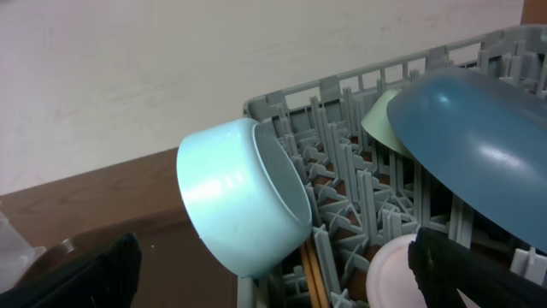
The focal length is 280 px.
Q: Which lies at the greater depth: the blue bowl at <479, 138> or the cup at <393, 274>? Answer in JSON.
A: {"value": "blue bowl"}
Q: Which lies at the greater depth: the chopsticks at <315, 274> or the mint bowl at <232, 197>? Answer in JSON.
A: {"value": "chopsticks"}
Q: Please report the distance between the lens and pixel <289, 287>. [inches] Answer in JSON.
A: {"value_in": 9.9}
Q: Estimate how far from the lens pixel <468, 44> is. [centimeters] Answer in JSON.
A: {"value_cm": 44.9}
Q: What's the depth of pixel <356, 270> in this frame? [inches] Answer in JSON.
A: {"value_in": 9.9}
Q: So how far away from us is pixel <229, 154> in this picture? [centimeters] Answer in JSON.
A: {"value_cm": 17.2}
